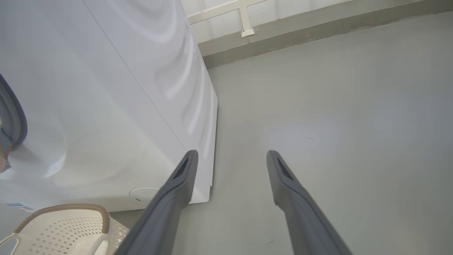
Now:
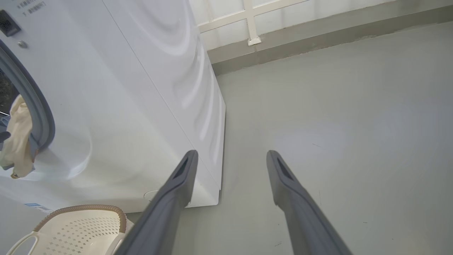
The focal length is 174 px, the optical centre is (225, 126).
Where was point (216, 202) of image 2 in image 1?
[206, 199]
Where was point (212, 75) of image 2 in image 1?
[202, 67]
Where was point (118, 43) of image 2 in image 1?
[86, 24]
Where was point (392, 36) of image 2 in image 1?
[388, 28]
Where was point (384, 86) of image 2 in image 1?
[380, 78]
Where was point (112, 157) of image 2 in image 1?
[90, 154]
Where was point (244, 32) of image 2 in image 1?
[237, 23]
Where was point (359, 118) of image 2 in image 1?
[355, 111]
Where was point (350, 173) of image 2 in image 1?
[345, 167]
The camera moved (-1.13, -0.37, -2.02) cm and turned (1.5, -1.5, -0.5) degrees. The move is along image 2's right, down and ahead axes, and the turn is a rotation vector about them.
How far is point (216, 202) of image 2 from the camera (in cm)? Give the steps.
Match in image 1: (206, 199)
Lens distortion: small
Without the rotation = (206, 199) rotated by (-1.5, 1.5, 0.5) degrees = (210, 204)
Parallax in x = 210 - 216 = -6 px, too small to triangulate
Depth ≈ 40.0 cm
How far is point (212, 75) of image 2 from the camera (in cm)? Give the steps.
Match in image 1: (202, 67)
Lens distortion: small
Without the rotation = (202, 67) rotated by (-1.5, 1.5, 0.5) degrees = (207, 72)
Parallax in x = 207 - 212 = -5 px, too small to triangulate
Depth ≈ 53.5 cm
